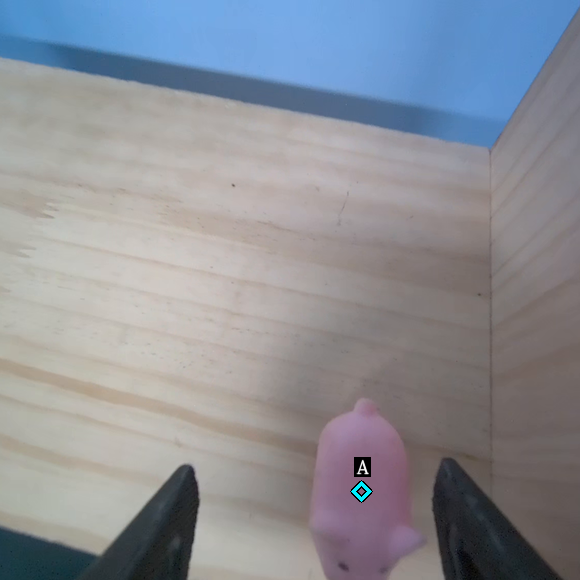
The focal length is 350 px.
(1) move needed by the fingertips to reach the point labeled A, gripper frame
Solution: right: 0.016 meters / down: 0.006 meters / forward: 0.001 meters
